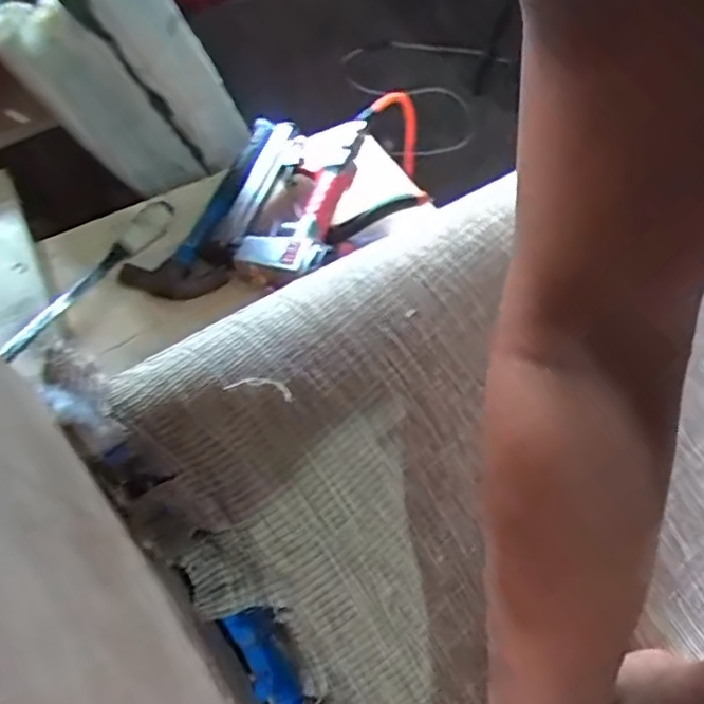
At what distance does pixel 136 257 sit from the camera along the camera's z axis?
0.665 m

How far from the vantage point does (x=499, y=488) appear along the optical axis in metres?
0.295

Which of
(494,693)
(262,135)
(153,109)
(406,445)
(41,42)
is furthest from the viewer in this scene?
(262,135)

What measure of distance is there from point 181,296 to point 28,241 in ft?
0.571

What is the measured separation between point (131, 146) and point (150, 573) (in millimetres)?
514

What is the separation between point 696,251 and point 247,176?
537 mm

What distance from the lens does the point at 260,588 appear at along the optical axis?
0.365m

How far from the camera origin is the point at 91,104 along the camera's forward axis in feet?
1.988

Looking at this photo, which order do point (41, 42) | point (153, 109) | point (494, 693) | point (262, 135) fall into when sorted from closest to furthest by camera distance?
1. point (494, 693)
2. point (41, 42)
3. point (153, 109)
4. point (262, 135)

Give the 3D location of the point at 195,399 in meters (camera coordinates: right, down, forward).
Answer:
(-0.087, 0.026, 0.347)

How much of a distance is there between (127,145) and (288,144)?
0.571ft

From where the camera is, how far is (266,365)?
359mm

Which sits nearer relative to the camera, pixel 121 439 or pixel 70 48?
pixel 121 439

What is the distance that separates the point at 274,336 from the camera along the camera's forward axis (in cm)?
36.5

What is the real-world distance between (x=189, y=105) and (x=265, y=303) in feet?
1.270

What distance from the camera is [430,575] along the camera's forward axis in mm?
371

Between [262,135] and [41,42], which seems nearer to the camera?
[41,42]

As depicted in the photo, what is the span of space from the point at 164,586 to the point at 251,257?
14.44 inches

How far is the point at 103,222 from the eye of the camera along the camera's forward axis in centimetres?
69.8

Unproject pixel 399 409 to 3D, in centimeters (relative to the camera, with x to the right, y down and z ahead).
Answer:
(2.8, 3.5, 37.7)

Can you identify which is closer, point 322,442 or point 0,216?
point 322,442

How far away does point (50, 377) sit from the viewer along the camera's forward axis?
1.059 ft

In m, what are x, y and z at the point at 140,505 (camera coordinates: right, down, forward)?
(-0.118, 0.086, 0.351)
